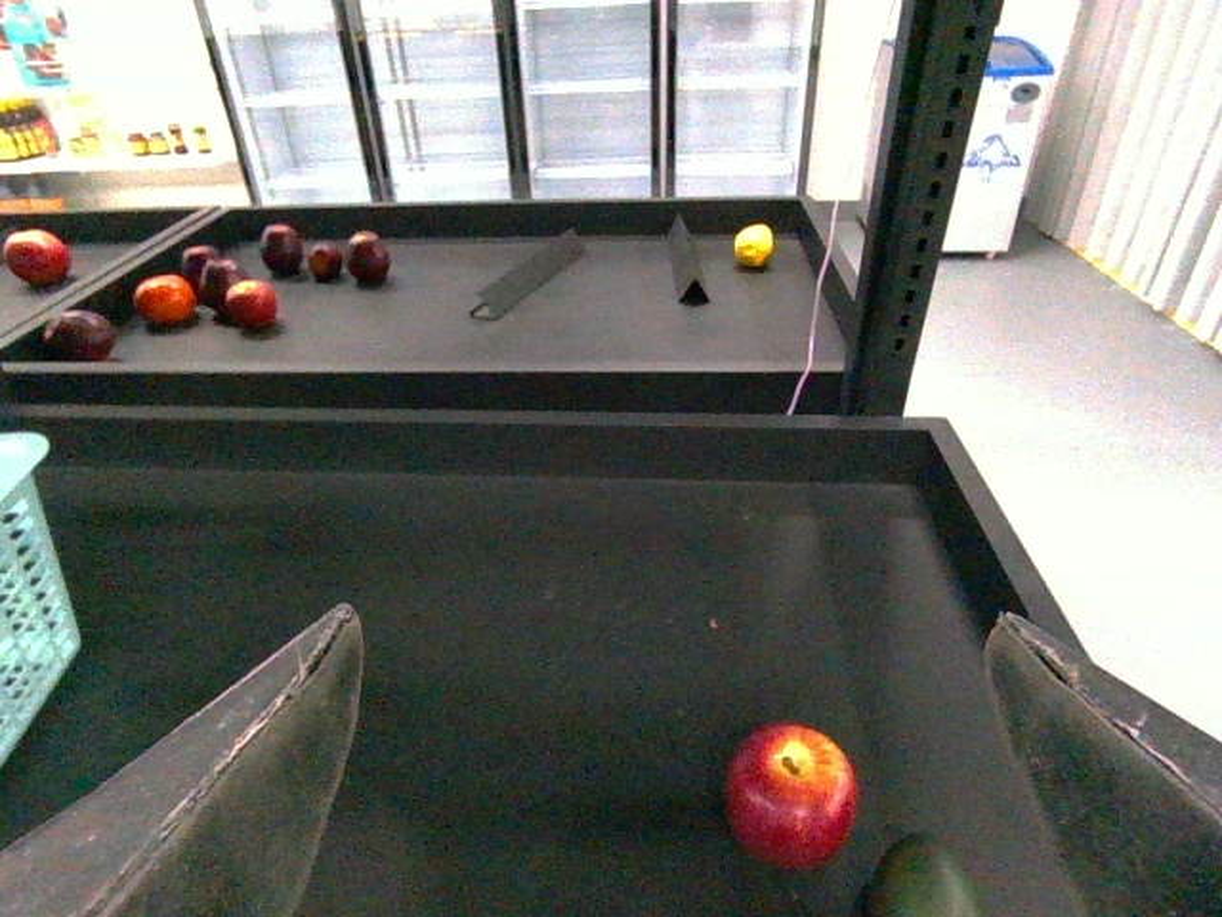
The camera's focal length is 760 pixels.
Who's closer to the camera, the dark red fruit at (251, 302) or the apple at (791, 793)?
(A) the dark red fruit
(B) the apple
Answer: (B) the apple
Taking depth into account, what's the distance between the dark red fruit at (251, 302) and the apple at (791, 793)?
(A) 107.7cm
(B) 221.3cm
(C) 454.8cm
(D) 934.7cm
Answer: (A) 107.7cm
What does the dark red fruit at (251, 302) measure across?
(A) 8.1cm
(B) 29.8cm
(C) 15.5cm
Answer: (A) 8.1cm
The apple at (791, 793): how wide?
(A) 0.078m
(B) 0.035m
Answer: (A) 0.078m
